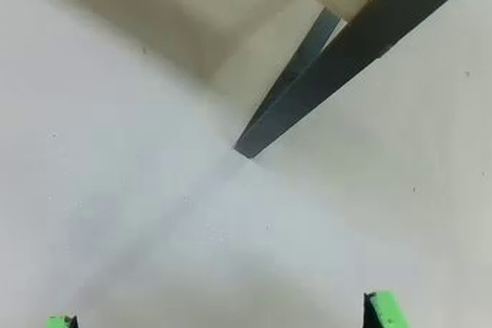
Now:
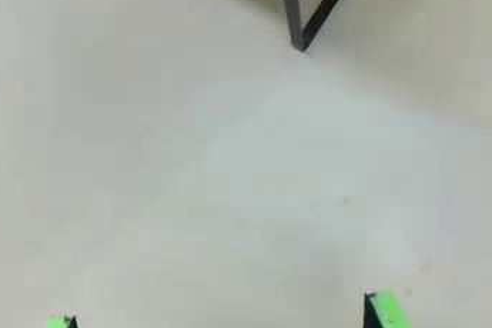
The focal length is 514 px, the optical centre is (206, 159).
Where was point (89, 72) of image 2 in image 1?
out of view
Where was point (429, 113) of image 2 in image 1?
[421, 254]
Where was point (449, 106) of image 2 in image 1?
[445, 243]
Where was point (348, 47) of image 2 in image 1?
[317, 154]
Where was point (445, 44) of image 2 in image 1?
[444, 154]
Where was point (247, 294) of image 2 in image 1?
out of view
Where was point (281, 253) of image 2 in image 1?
out of view
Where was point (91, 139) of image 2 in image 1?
out of view
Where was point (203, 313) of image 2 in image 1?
out of view
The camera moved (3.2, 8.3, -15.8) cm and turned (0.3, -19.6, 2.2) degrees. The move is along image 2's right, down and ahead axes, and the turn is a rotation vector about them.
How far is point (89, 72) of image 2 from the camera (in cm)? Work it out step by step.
Match in image 1: out of view, so can't triangulate
Depth ≈ 43.3 cm
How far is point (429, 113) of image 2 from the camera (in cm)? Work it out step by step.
Match in image 1: (421, 254)
Lens distortion: too large to triangulate
Depth ≈ 36.7 cm
